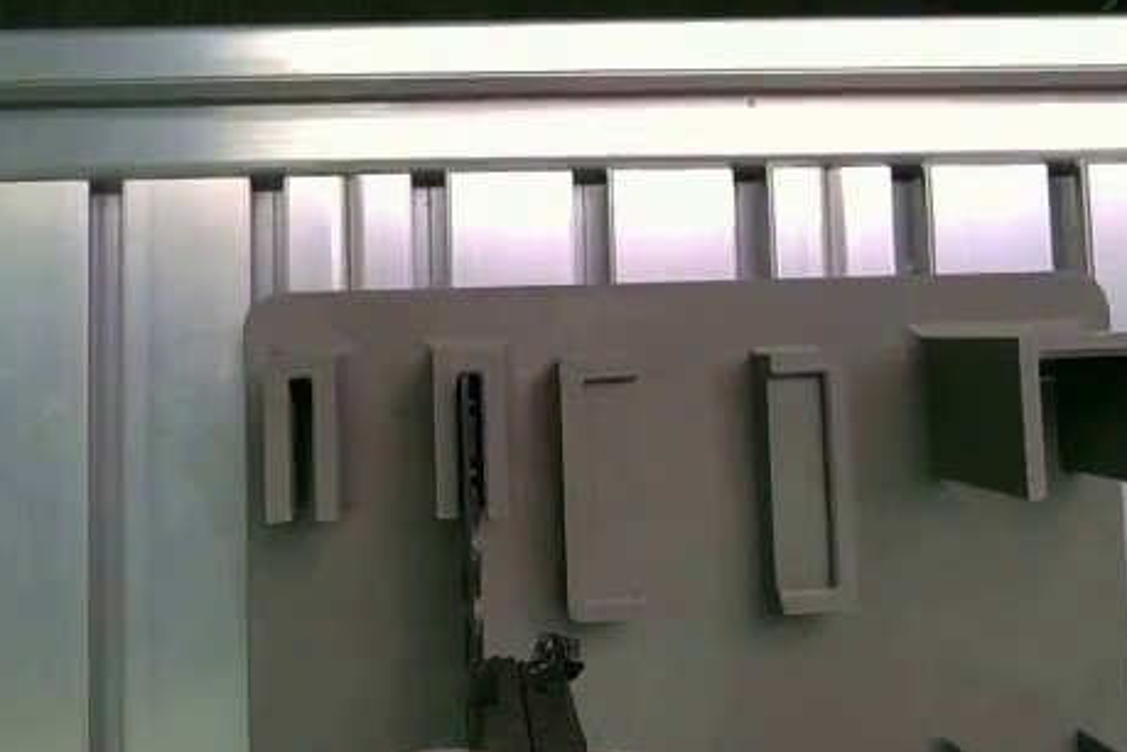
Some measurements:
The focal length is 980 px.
If you stood opposite the camera facing the lens, which side is the grey holder block at (801, 406) on, right or left?
1) right 2) left
2) left
A card covers exactly one half of the image, right or left. Which half must it be if the grey holder block at (801, 406) is hidden?
1) left 2) right
2) right
